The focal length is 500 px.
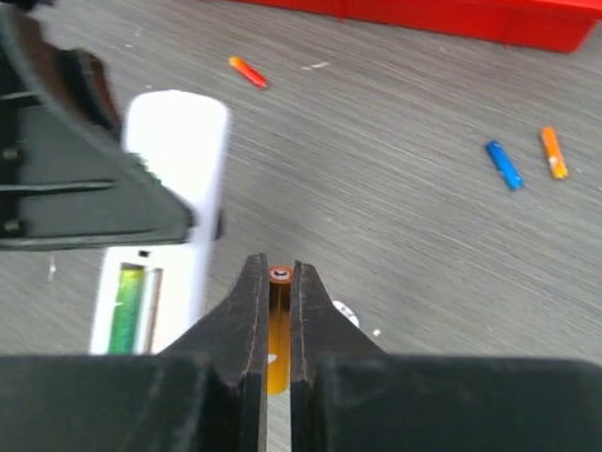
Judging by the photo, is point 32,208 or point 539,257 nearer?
point 32,208

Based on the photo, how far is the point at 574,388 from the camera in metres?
0.033

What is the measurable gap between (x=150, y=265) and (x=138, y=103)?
0.226 feet

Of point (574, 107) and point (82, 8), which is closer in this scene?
point (574, 107)

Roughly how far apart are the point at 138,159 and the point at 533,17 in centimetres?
32.8

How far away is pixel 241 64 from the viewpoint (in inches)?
17.60

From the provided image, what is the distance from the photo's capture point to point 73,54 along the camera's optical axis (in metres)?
0.240

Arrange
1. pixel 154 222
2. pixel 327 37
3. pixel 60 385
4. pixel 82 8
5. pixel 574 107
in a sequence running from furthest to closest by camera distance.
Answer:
pixel 82 8 → pixel 327 37 → pixel 574 107 → pixel 154 222 → pixel 60 385

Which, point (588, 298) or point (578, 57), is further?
point (578, 57)

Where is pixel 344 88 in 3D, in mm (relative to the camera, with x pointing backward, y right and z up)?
(-437, 38, 121)

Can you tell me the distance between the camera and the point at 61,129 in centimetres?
20.1

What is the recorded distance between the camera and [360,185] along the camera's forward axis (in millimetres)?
410

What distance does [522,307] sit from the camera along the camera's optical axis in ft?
1.206

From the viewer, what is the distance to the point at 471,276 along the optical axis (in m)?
0.378

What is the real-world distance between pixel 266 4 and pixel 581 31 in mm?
270

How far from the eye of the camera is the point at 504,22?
1.292 ft

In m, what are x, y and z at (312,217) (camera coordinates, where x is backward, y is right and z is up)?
(-0.407, 0.009, 0.007)

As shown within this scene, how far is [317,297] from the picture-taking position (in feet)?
0.364

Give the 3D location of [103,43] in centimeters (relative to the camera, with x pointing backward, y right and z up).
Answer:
(-48.5, -19.7, 18.1)

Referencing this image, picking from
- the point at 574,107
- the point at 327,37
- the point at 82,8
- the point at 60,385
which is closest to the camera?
the point at 60,385

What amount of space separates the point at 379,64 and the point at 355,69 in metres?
0.022

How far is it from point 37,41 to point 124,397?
0.715 feet

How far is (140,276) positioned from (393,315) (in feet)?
0.743
